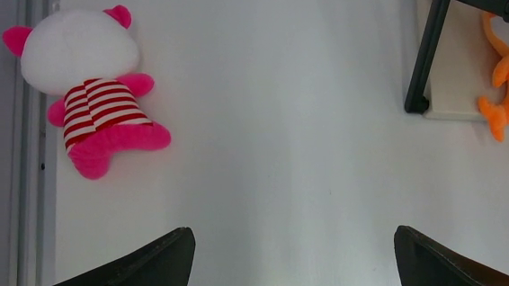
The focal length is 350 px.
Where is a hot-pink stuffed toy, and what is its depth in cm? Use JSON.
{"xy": [79, 56], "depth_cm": 39.3}
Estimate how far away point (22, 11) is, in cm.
48.8
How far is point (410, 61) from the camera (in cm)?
52.4
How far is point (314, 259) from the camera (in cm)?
45.7
